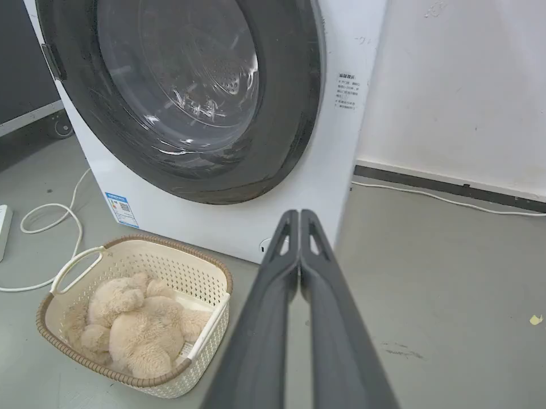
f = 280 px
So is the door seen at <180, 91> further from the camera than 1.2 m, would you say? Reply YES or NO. NO
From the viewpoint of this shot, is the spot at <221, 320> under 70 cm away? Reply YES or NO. YES
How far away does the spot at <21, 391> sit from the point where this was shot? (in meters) Approx. 0.518 m
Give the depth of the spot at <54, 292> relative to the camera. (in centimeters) Approx. 50.7 cm
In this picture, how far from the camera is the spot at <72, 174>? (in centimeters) Approx. 107.9 cm
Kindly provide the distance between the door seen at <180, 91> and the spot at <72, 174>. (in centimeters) Approx. 80.4 cm
